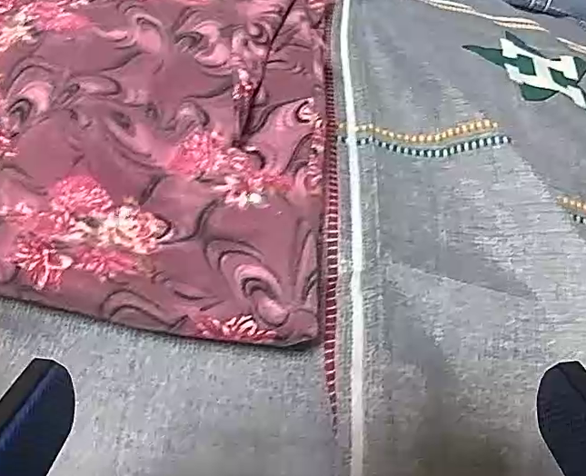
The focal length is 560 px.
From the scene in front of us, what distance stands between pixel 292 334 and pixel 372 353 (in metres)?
0.029

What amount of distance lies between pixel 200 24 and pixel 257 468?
217mm

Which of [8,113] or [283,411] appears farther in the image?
[8,113]

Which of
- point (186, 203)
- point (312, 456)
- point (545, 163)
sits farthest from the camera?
point (545, 163)

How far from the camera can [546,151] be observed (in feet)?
0.873

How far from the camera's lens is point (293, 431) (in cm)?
18.0

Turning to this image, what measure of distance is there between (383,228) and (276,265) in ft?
0.156

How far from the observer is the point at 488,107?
0.927 ft

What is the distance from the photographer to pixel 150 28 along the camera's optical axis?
0.268 metres

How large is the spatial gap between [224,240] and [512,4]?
39.2 cm

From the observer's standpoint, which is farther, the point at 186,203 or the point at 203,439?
the point at 186,203

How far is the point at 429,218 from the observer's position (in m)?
0.229

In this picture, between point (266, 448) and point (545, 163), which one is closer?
point (266, 448)

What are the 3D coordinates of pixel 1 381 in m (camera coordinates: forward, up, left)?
(0.179, -0.053, 0.104)

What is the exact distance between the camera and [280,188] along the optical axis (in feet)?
0.738

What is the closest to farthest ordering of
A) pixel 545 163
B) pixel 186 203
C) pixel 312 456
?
pixel 312 456, pixel 186 203, pixel 545 163

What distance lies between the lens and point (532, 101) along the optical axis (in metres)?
0.297

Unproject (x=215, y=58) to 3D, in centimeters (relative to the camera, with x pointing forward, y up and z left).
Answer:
(26.2, 8.7, 3.8)

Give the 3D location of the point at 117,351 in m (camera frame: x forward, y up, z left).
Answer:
(0.191, -0.041, 0.062)

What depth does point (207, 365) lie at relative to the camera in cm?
19.1

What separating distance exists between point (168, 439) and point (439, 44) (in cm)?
27.4

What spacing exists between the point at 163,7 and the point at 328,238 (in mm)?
166

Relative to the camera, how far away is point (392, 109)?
267 mm
